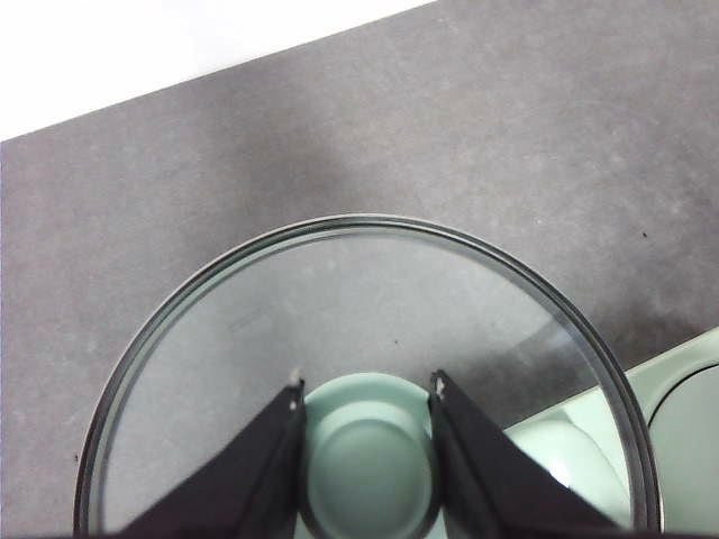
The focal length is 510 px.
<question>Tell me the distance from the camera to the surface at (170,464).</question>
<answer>35.0 centimeters</answer>
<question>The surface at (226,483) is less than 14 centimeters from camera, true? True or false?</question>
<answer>true</answer>
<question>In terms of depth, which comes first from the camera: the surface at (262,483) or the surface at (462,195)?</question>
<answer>the surface at (262,483)</answer>
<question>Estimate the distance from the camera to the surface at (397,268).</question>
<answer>40.0 centimeters</answer>
